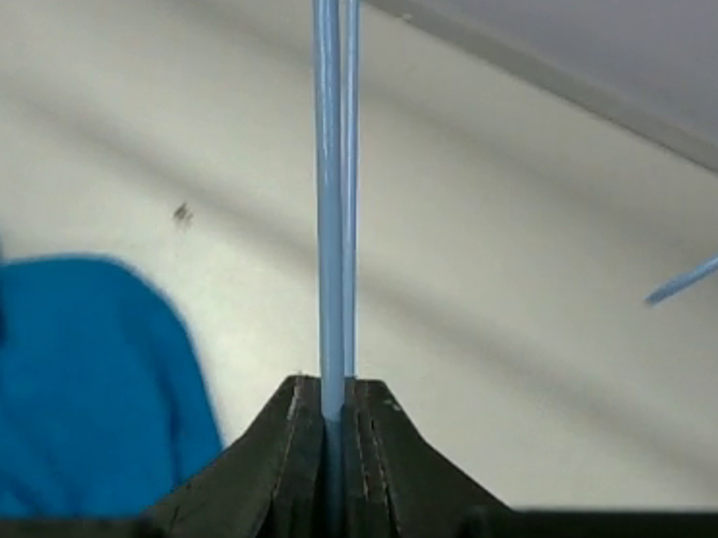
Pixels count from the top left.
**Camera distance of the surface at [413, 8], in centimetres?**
70.2

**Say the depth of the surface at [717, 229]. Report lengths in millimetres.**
618

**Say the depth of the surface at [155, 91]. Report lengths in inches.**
25.3

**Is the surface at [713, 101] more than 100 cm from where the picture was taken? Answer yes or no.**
No

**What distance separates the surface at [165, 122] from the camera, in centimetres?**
63.2

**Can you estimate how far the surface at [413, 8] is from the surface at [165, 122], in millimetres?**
250

